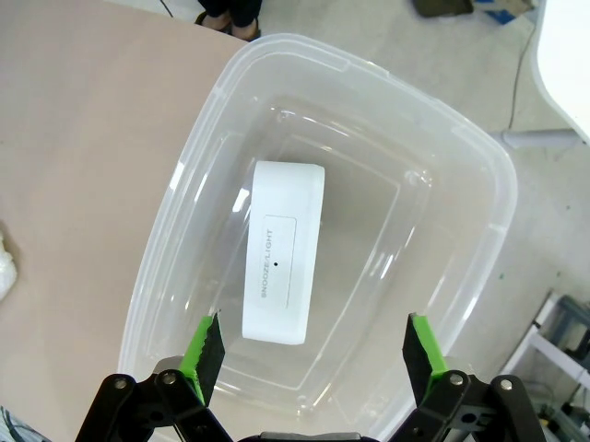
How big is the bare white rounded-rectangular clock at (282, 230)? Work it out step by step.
Physical size ≈ 13.0 cm
Opposite edges: (270, 342), (290, 164)
Apparent size = √((290 − 270)² + (342 − 164)²) = 179 px
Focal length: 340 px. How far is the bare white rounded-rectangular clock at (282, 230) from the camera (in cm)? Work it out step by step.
Distance from the camera = focal length × physical size ÷ apparent size = 340 × 13.0 ÷ 179 = 24.7 cm
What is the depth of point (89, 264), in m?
0.292
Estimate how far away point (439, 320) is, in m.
0.227
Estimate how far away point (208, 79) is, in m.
0.265
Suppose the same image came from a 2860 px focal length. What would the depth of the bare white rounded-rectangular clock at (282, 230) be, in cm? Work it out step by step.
Distance from the camera = focal length × physical size ÷ apparent size = 2860 × 13.0 ÷ 179 = 207.7 cm
